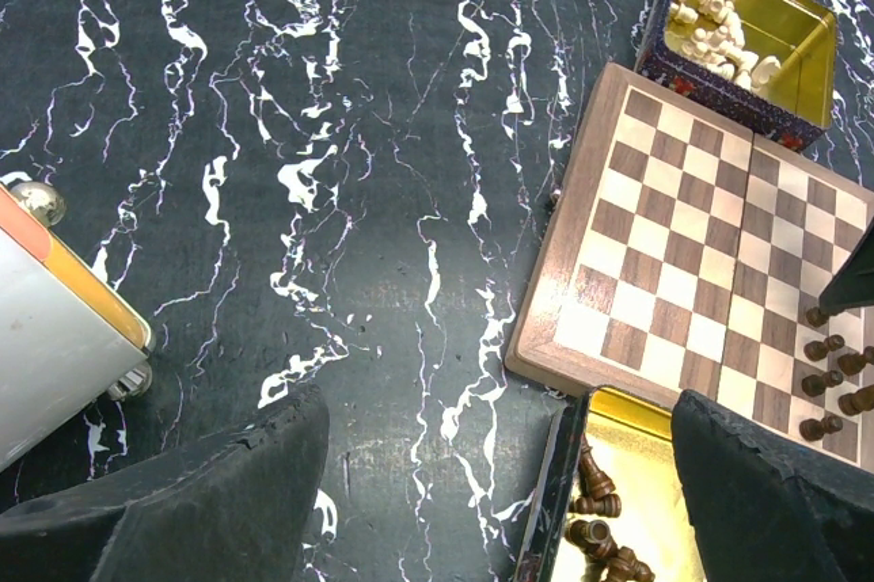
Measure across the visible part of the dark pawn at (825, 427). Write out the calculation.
Actual span ≈ 2.8 cm
Edges: (800, 432), (842, 424)
Apparent span = √((842 - 800)² + (432 - 424)²) = 43 px
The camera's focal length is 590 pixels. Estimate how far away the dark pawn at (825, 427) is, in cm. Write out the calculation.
Distance = focal length · actual span / apparent span = 590 · 2.8 / 43 = 38.4 cm
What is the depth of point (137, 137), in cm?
37.6
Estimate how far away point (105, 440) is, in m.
0.310
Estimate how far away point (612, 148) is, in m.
0.458
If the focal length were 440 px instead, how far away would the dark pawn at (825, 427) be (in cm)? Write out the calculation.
Distance = focal length · actual span / apparent span = 440 · 2.8 / 43 = 28.7 cm
